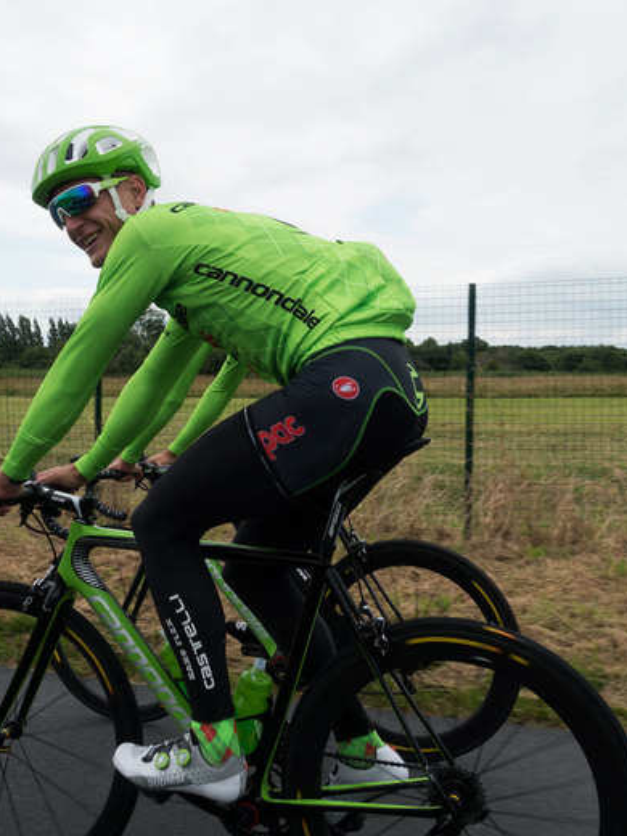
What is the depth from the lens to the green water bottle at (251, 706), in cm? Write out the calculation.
Edge pixels: (265, 661), (242, 752)
Actual size across the view ≈ 27.1 cm
Size in the image = √((265 - 242)² + (752 - 661)²) = 94 px
Focal length ≈ 800 px
Depth = focal length × actual size / size in the image = 800 × 27.1 / 94 = 230.6 cm
